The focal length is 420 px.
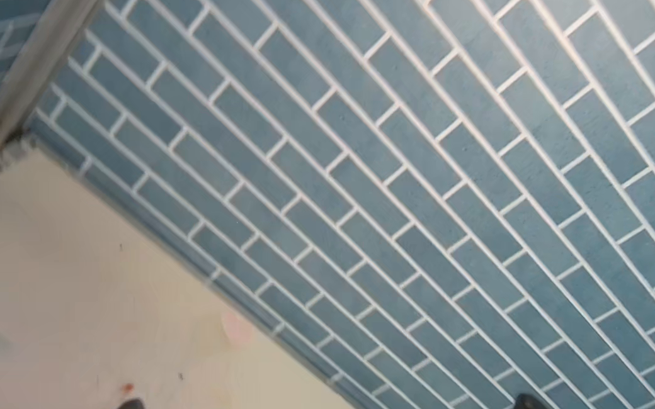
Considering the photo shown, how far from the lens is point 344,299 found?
0.620 metres

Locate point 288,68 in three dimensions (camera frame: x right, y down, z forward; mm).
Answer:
(-45, -145, 473)

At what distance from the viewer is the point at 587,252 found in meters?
0.554

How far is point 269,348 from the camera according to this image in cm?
60.3

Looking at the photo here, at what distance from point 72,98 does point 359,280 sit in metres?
0.429

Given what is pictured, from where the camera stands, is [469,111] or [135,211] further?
[135,211]

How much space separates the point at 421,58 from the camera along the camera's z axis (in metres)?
0.457

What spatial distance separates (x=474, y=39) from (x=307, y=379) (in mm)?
474

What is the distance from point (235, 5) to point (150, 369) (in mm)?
369

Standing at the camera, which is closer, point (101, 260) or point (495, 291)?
point (101, 260)

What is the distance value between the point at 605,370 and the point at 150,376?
2.057 feet

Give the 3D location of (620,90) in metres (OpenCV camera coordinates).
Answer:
(0.320, -0.117, 0.456)

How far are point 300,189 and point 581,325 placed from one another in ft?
1.427

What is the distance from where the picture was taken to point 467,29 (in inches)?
17.27

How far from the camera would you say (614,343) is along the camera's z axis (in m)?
0.620

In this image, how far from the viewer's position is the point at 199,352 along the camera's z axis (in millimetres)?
512

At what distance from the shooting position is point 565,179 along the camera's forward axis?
0.509 meters

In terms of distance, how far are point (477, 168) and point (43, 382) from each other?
1.580ft

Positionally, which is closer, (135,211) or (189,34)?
(189,34)

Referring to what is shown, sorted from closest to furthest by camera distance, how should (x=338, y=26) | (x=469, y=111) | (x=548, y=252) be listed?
(x=338, y=26)
(x=469, y=111)
(x=548, y=252)

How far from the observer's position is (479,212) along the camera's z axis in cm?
53.9

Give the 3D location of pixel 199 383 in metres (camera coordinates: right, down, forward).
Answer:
(-0.143, 0.185, 0.489)

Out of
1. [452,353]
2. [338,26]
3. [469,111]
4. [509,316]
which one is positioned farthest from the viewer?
[452,353]
